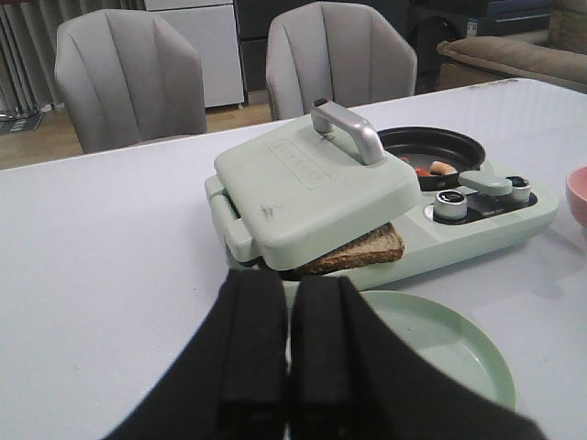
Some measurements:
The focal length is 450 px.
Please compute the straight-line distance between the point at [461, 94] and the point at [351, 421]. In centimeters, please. 105.4 cm.
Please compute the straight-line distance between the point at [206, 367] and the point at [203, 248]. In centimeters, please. 50.1 cm.
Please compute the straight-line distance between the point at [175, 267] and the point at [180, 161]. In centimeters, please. 31.1 cm.
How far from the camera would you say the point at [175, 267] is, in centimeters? 53.8 cm.
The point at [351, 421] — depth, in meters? 0.079 m.
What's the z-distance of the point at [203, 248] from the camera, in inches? 22.4 in.
